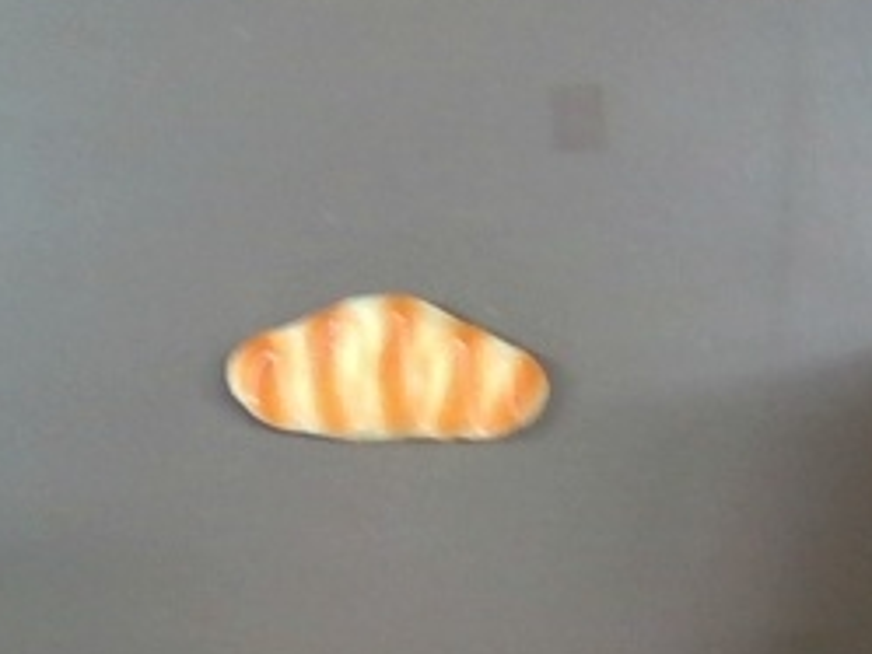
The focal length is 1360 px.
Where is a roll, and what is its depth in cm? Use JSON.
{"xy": [390, 365], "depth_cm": 57.2}
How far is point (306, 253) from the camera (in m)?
0.60
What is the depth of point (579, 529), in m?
0.62
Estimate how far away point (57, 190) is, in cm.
59.9
